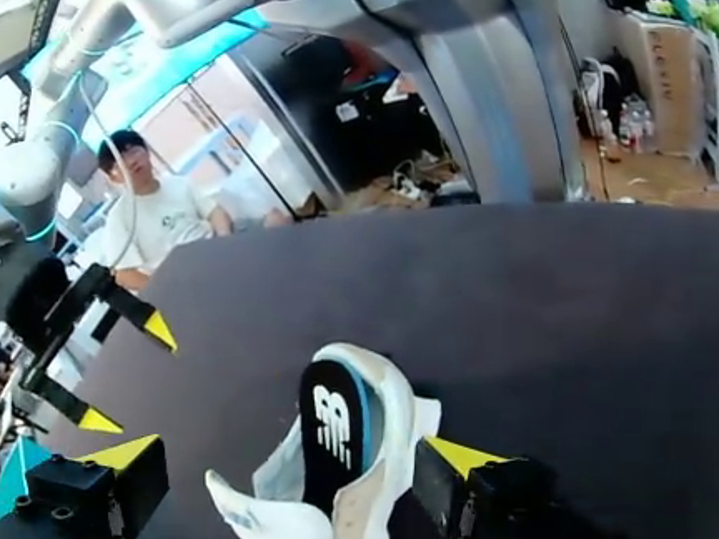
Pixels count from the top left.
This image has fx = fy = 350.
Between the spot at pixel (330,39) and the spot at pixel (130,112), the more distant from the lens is the spot at pixel (330,39).
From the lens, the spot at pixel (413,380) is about 0.33 m away.
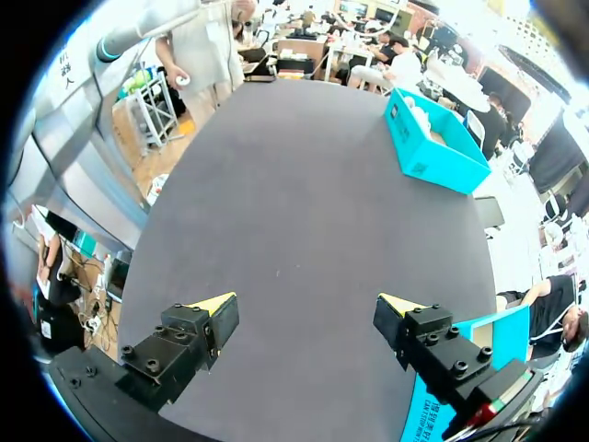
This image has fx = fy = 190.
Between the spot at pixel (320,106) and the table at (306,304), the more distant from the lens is the spot at pixel (320,106).
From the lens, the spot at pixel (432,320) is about 0.06 m away.
